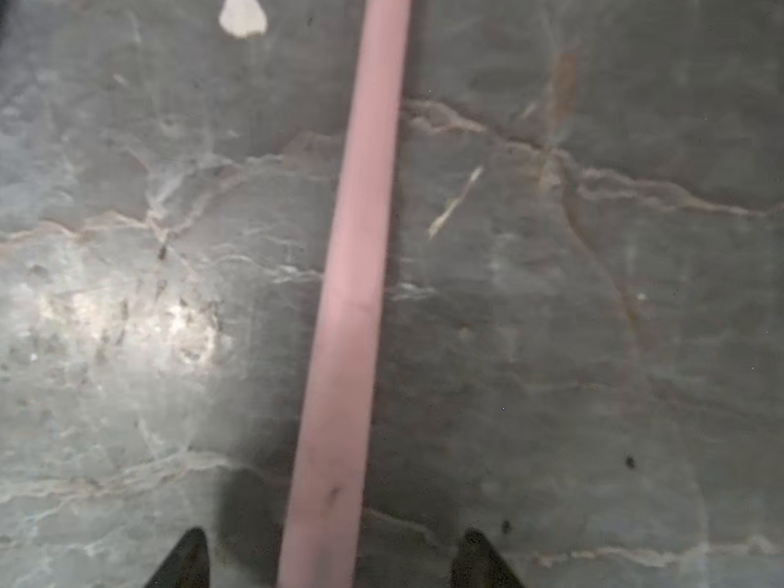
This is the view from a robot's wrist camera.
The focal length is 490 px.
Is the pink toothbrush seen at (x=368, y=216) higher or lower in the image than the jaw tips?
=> higher
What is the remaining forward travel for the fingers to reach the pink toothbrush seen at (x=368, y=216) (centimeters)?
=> 1.5
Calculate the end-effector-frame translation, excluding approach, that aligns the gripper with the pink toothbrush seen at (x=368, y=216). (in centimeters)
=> 0.4 to the right and 5.8 up
